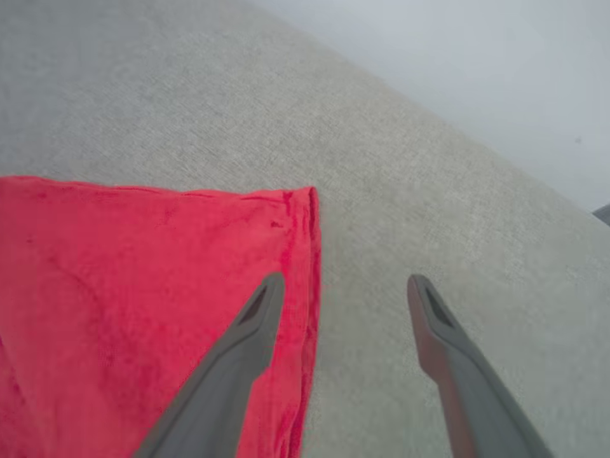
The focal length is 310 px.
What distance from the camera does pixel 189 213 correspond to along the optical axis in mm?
223

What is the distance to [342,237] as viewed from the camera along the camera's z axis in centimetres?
22.6

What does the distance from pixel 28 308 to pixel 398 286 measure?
0.22 metres

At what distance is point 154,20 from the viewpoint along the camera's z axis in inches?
11.20

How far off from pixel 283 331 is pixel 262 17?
28.8cm

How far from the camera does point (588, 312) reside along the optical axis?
0.745ft

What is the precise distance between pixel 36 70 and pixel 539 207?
0.43 meters

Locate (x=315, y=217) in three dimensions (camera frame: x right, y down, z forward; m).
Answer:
(0.008, -0.008, 0.226)

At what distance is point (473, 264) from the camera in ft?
0.75

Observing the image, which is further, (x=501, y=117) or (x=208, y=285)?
(x=501, y=117)

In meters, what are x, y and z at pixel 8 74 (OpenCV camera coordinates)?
(-0.229, -0.119, 0.252)

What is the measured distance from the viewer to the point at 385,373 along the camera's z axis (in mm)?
198

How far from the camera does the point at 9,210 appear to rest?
0.674ft

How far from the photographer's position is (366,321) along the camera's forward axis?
20.8 cm

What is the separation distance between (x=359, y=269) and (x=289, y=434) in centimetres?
10.9

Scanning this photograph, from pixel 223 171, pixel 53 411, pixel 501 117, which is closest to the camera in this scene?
pixel 53 411

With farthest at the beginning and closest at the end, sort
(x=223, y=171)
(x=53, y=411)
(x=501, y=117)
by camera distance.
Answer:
(x=501, y=117)
(x=223, y=171)
(x=53, y=411)

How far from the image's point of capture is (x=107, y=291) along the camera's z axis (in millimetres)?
196

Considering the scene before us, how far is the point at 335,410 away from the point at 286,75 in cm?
26.2

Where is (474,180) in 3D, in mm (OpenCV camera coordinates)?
(146, -42, 256)

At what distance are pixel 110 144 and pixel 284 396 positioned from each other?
0.689 feet

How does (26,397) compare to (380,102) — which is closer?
(26,397)

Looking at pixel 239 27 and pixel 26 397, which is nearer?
pixel 26 397
